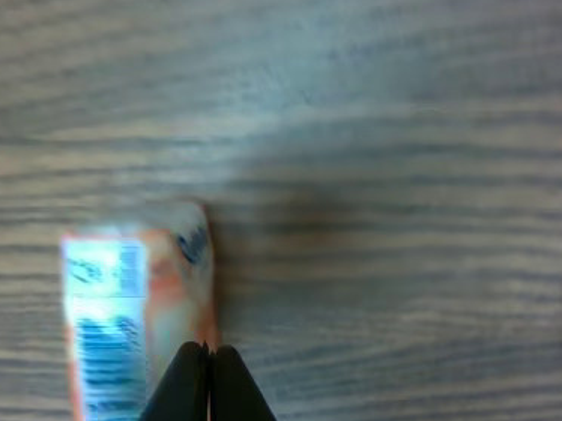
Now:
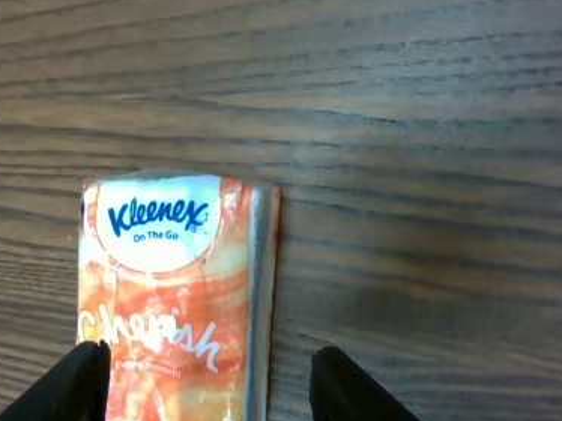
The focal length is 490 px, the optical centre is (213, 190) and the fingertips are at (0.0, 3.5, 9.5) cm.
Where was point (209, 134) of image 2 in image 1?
[36, 169]
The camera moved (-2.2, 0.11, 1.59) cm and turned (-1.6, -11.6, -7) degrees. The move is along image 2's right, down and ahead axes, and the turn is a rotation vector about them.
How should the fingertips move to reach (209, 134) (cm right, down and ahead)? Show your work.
Match in image 1: (36, 169)
Lens distortion: small
Corrected for the turn = (36, 169) rotated by (1.6, 11.6, 7) degrees = (146, 142)
Disparity in x = 146 - 209 = -63 px
Pixels from centre = 146 - 213 = -67 px
Depth = (focal length * move right - pixels from centre * move ahead) / disparity = (490 * (-2.2) - (-67) * 1.59) / (-63) = (-1078 - (-106.53)) / (-63) = -971.47 / (-63) = 15.4 cm
Right of the camera = (x - centre x) * depth / focal length = (209 - 213) * 15.4 / 490 = -0.1 cm
Down from the camera = (y - centre y) * depth / focal length = (134 - 190) * 15.4 / 490 = -1.8 cm
Offset = (right, down, depth) - fingertips = (-0.1, -1.8, 15.4) - (0.0, 3.5, 9.5) = (-0.1, -5.3, 5.9) cm
Between the fingers? no
